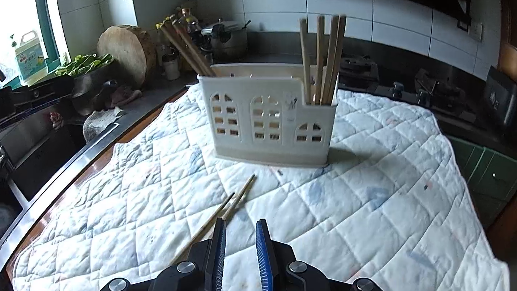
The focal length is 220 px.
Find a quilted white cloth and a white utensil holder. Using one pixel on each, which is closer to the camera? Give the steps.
Quilted white cloth: at (388, 213), depth ≈ 25.1 cm
White utensil holder: at (259, 118), depth ≈ 30.1 cm
Comparison: 25.1 < 30.1
Closer to the camera: quilted white cloth
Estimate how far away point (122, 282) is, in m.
0.07
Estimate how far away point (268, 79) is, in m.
0.26
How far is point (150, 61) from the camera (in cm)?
70.4
